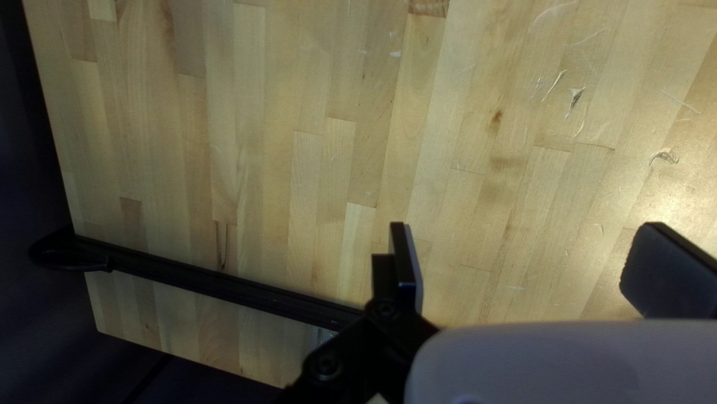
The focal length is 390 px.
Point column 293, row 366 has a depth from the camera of 47.2cm.
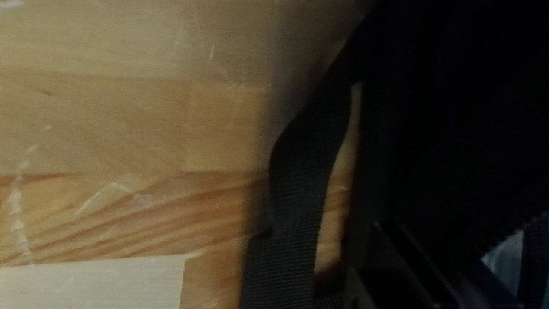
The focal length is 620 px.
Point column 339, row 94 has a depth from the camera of 20.1cm.
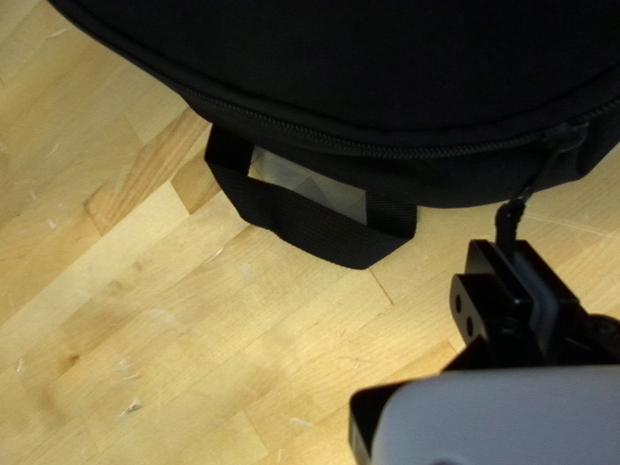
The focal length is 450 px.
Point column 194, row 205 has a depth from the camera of 27.5cm.
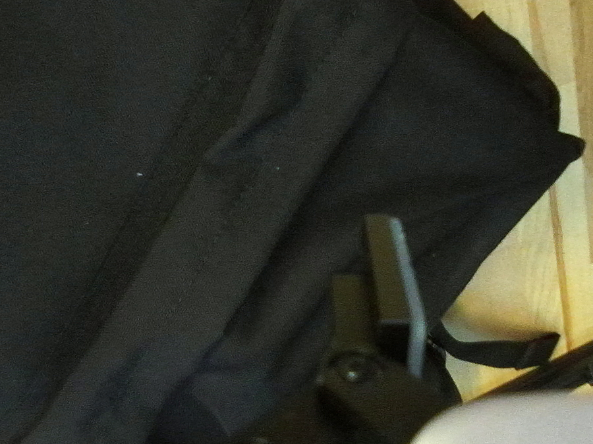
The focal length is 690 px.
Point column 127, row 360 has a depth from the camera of 30.0cm.
